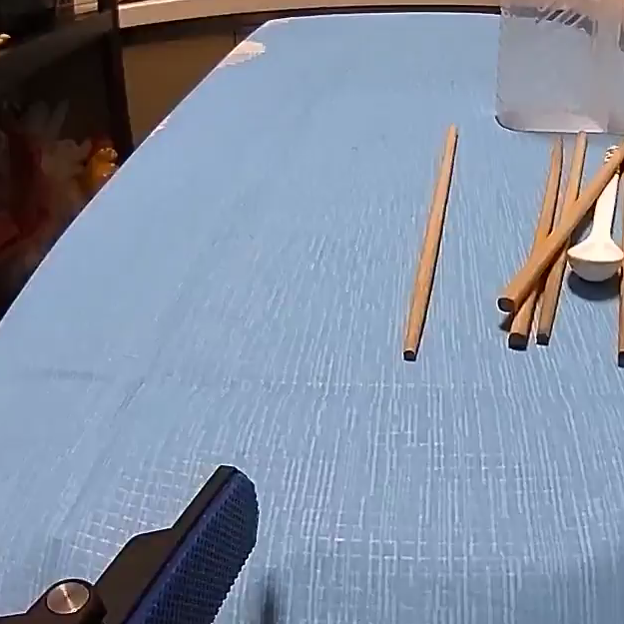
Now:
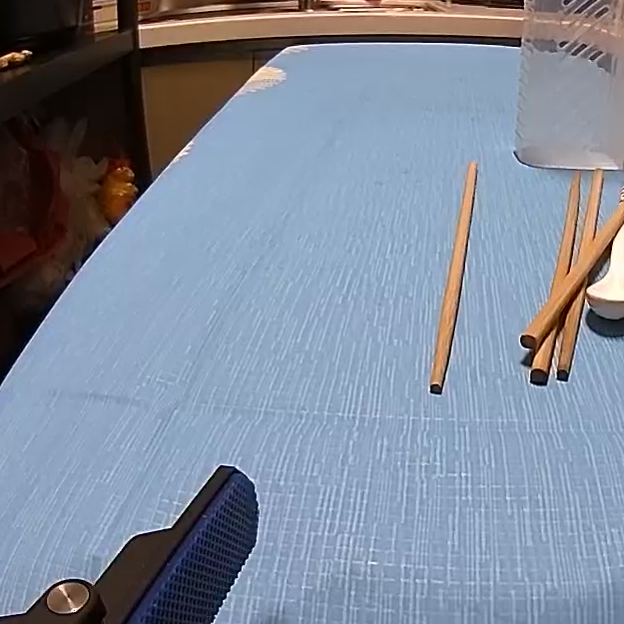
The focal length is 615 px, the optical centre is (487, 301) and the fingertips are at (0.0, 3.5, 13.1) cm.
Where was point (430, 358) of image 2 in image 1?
[403, 323]
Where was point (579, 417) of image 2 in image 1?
[559, 382]
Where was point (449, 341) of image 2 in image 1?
[424, 306]
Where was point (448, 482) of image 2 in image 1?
[420, 452]
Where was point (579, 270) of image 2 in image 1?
[560, 231]
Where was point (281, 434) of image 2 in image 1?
[247, 405]
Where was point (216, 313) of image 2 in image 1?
[184, 284]
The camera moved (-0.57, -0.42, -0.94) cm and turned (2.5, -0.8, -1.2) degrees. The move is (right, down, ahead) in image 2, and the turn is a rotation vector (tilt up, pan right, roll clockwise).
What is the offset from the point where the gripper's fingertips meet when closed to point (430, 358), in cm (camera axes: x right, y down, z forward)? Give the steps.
Match in image 1: (403, 323)
Lens distortion: small
With the camera's turn undone = (403, 323) rotated by (-2.5, 0.8, 1.2) degrees = (411, 348)
Shift in x = 411 - 430 = -19 px
Pixels from centre = 411 - 487 = -76 px
Depth = (focal length × move right - pixels from centre × move ahead) / shift = (615 × (-0.57) - (-76) × (-0.94)) / (-19) = (-350.55 - 71.44) / (-19) = -421.99 / (-19) = 22.2 cm
Right of the camera = (x - centre x) × depth / focal length = (430 - 487) × 22.2 / 615 = -2.1 cm
Down from the camera = (y - centre y) × depth / focal length = (358 - 301) × 22.2 / 615 = 2.1 cm
From the fingertips = (right, down, depth) - fingertips = (-2.1, 2.1, 22.2) - (0.0, 3.5, 13.1) = (-2.1, -1.4, 9.1) cm
Between the fingers? no
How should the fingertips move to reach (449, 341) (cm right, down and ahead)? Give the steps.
Match in image 1: (424, 306)
Lens distortion: small
With the camera's turn undone = (424, 306) rotated by (-2.5, 0.8, 1.2) degrees = (432, 332)
Shift in x = 432 - 449 = -17 px
Pixels from centre = 432 - 487 = -55 px
Depth = (focal length × move right - pixels from centre × move ahead) / shift = (615 × (-0.57) - (-55) × (-0.94)) / (-17) = (-350.55 - 51.7) / (-17) = -402.25 / (-17) = 23.7 cm
Right of the camera = (x - centre x) × depth / focal length = (449 - 487) × 23.7 / 615 = -1.5 cm
Down from the camera = (y - centre y) × depth / focal length = (341 - 301) × 23.7 / 615 = 1.5 cm
From the fingertips = (right, down, depth) - fingertips = (-1.5, 1.5, 23.7) - (0.0, 3.5, 13.1) = (-1.5, -2.0, 10.6) cm
Between the fingers? no
